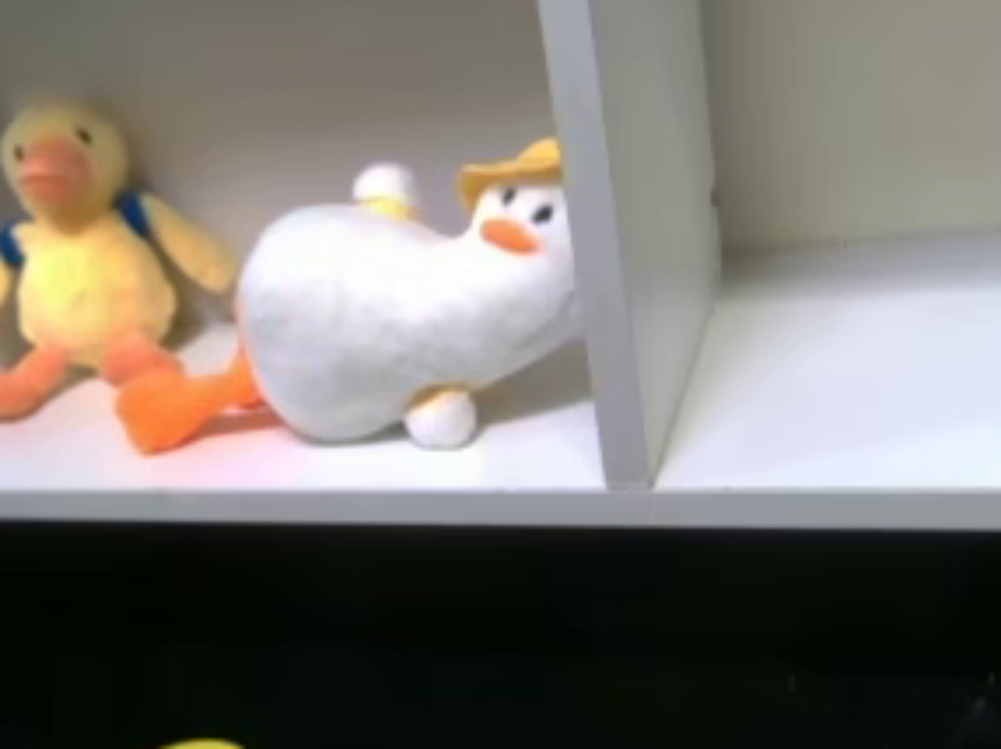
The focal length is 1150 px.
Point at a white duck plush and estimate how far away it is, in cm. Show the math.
Location: (400, 316)
Edge pixels: (328, 208), (361, 437)
Apparent size = √((361 − 328)² + (437 − 208)²) = 231 px
Physical size ≈ 7.4 cm
Distance = focal length × physical size / apparent size = 1150 × 7.4 / 231 = 36.8 cm
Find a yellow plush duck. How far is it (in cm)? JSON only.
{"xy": [96, 302], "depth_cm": 47.1}
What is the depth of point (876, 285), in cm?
41.9
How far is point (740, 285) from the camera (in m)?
0.445
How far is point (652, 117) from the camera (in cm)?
33.0
